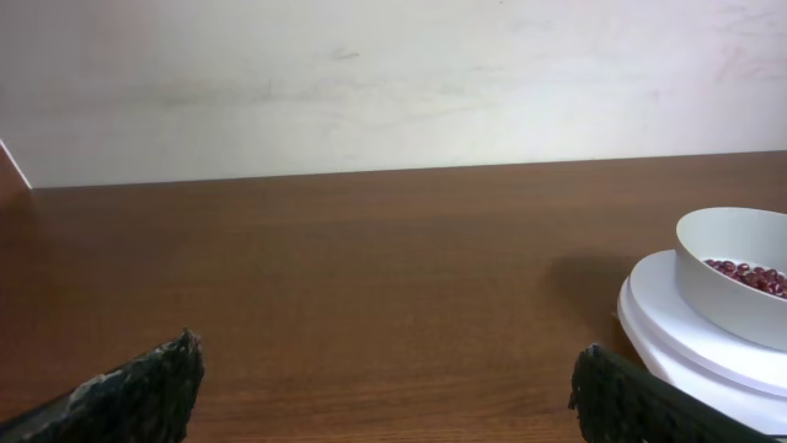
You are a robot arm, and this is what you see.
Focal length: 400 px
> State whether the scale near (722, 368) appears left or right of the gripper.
right
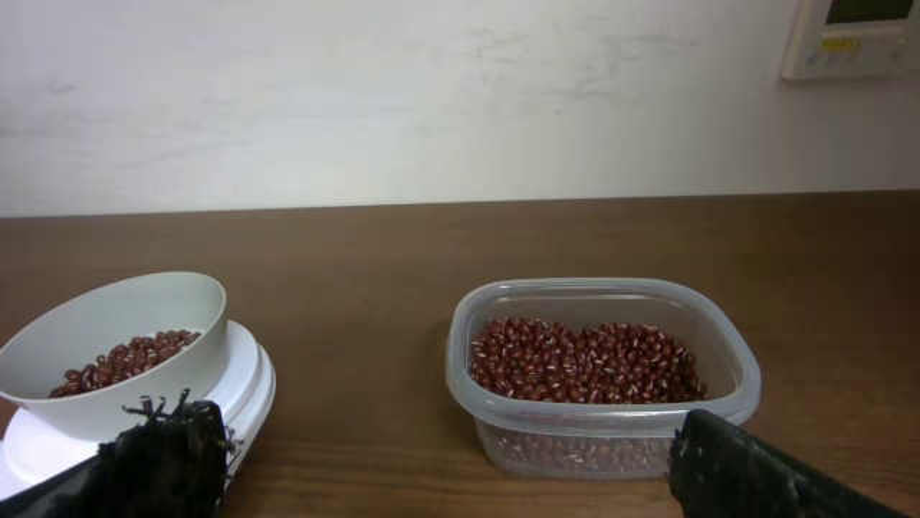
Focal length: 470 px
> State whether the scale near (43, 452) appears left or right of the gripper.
left
